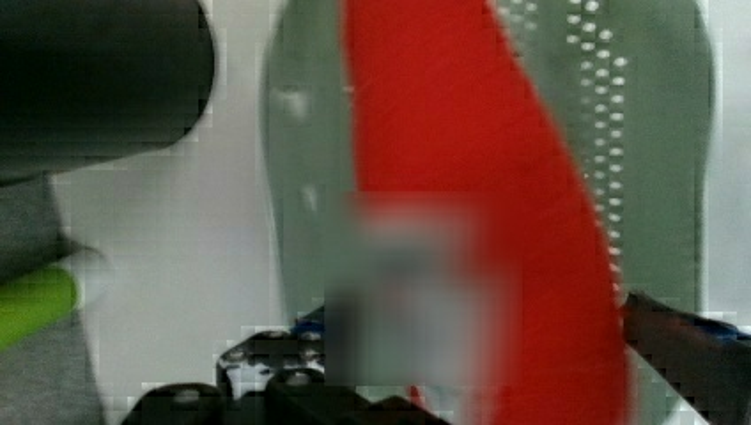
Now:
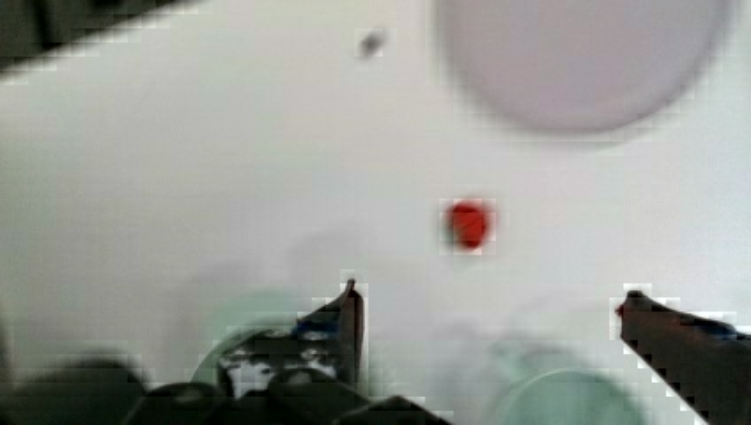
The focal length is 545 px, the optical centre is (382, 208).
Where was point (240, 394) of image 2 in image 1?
on the gripper
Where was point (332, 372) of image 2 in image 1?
on the gripper
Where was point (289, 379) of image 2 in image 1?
on the gripper
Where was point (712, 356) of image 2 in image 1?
on the gripper
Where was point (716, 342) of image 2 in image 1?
on the gripper
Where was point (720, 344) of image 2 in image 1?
on the gripper
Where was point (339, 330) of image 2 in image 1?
on the gripper
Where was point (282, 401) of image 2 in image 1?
on the gripper
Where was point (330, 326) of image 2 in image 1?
on the gripper
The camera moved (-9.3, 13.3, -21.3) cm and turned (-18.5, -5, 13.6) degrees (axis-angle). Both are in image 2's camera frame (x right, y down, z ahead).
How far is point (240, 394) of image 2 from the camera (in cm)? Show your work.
Same point in image 1: it moves with the camera, so can't triangulate
Depth: about 10.8 cm
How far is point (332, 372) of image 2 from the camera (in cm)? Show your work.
Same point in image 1: it moves with the camera, so can't triangulate
Depth: about 11.1 cm
